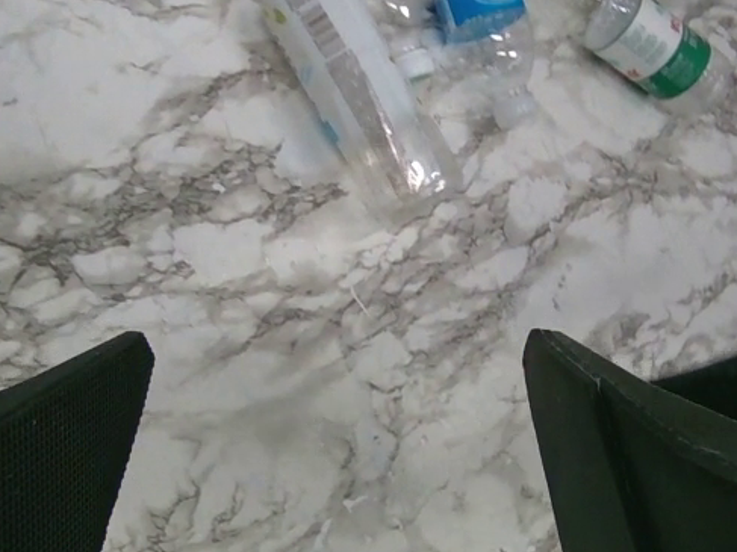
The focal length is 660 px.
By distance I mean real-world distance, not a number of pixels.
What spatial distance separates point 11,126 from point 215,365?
7.16 inches

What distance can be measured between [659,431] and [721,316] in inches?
24.46

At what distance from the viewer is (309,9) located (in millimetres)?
407

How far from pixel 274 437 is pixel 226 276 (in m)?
0.107

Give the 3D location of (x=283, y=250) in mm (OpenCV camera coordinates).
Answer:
(-56, -17, 437)

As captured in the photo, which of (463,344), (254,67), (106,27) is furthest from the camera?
(463,344)

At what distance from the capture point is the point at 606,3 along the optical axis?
55.3 cm

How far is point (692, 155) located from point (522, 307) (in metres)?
0.277

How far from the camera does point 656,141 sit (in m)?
0.624

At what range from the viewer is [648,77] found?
0.583 metres

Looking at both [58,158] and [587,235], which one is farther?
[587,235]

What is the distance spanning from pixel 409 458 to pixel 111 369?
35.6 cm

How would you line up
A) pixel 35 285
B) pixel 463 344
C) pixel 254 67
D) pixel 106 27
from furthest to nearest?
pixel 463 344, pixel 254 67, pixel 106 27, pixel 35 285

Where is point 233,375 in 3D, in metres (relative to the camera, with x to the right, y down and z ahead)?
(-0.084, 0.062, 0.410)

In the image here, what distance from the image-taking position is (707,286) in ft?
2.060

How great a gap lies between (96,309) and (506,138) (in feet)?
1.123

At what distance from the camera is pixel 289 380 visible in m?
0.426

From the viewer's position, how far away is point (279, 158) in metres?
0.444

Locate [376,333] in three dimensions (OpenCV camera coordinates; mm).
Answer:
(5, 40, 459)

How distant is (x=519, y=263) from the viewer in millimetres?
526

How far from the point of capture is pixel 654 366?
580 mm

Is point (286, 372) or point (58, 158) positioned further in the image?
point (286, 372)

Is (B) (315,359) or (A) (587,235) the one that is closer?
(B) (315,359)
